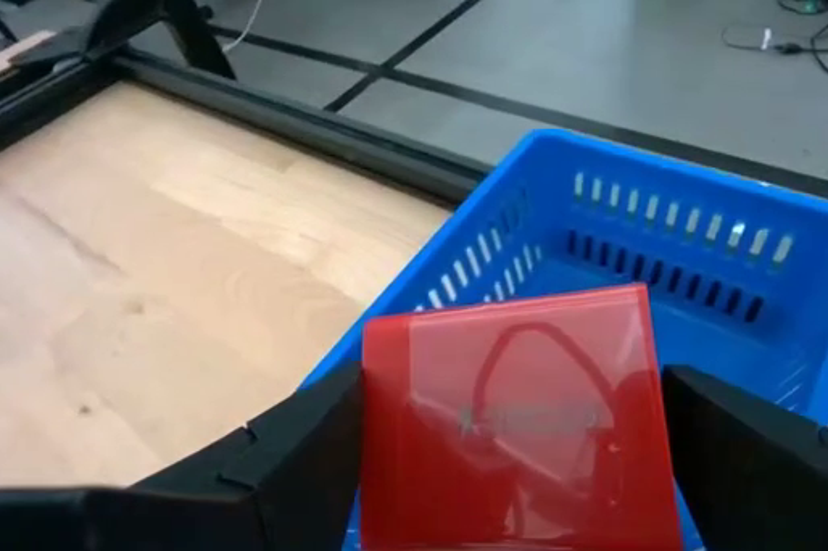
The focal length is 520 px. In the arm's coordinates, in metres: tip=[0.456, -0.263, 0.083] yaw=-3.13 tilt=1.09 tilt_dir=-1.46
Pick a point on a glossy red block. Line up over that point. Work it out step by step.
Glossy red block: at (516, 466)
Where the gripper would land: (510, 379)
Gap right in the picture ≈ 0.001 m
Gap up in the picture ≈ -0.024 m
Picture right, in the arm's axes = (cos(yaw), sin(yaw)) = (cos(-3.13), sin(-3.13)) = (-1.000, -0.012)
Picture up, in the arm's axes = (-sin(yaw), cos(yaw)) = (0.012, -1.000)
Move = gap right · picture right + gap up · picture up = 0.001 · (-1.000, -0.012) + (-0.024) · (0.012, -1.000) = (-0.001, 0.024) m
Target = tip + move = (0.456, -0.263) + (-0.001, 0.024) = (0.455, -0.239) m
Distance to move = √((-0.001)² + 0.024²) = 0.024 m
Lined up to begin with (within 0.02 m)? 0.024 ≥ 0.02, so no
